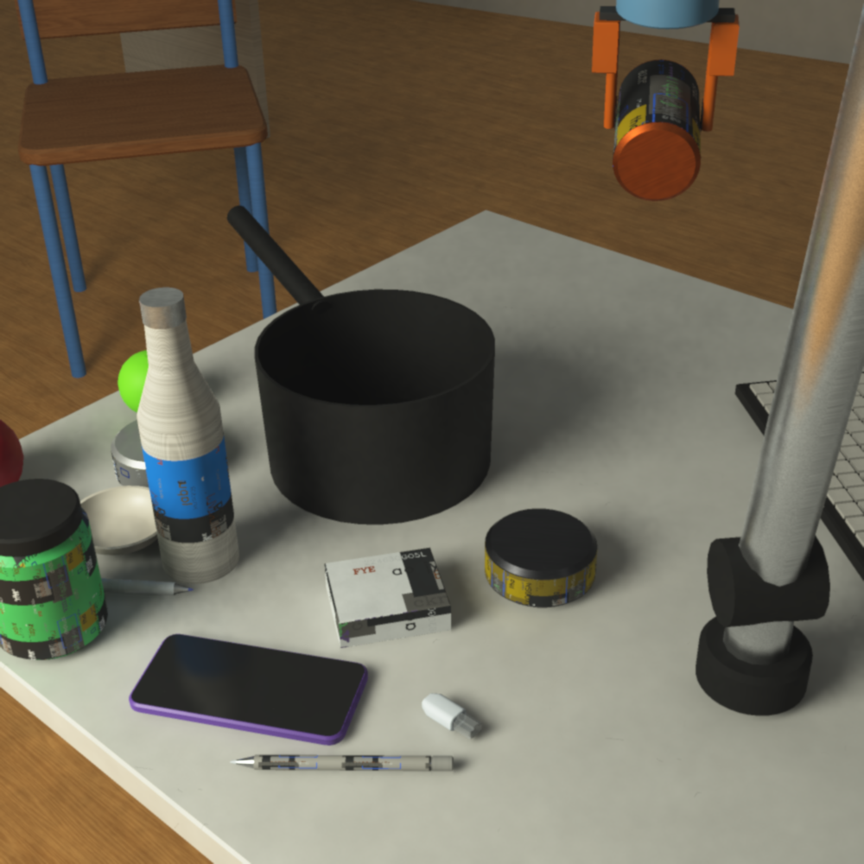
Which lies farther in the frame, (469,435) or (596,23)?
(469,435)

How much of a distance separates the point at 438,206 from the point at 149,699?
7.824 ft

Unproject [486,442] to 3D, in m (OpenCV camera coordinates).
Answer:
(0.045, 0.009, 1.055)

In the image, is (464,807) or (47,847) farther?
(47,847)

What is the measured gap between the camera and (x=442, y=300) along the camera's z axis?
43.62 inches

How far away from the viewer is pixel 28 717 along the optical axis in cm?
168.5

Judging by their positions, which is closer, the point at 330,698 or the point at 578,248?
the point at 330,698

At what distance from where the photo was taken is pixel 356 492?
3.304 feet

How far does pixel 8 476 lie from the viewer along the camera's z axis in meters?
1.029

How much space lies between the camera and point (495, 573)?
93.6 centimetres

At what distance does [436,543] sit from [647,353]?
367mm

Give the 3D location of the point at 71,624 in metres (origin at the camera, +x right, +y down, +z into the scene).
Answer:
(-0.254, 0.135, 0.884)

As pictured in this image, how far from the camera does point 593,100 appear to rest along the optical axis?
3754 millimetres

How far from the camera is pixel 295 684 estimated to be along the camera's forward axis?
86.1 centimetres

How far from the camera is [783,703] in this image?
2.731ft

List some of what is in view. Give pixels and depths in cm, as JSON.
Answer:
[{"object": "plug", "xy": [450, 715], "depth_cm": 82.9}, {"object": "pen", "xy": [347, 762], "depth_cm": 80.2}]

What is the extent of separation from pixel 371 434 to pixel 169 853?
2.528 feet

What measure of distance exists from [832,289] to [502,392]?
1.858ft
